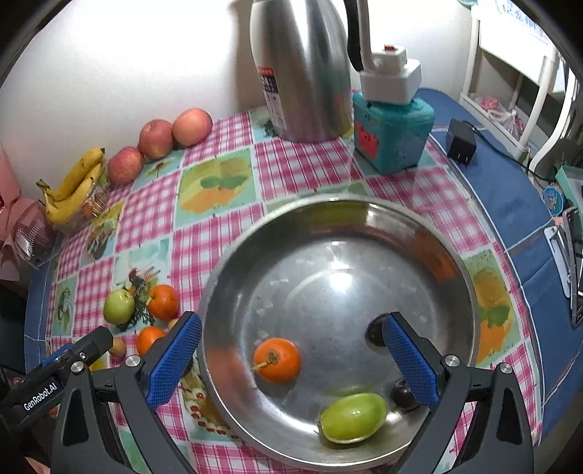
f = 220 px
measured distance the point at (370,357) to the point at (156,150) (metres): 0.451
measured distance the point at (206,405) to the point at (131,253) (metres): 0.227
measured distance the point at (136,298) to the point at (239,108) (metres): 0.377
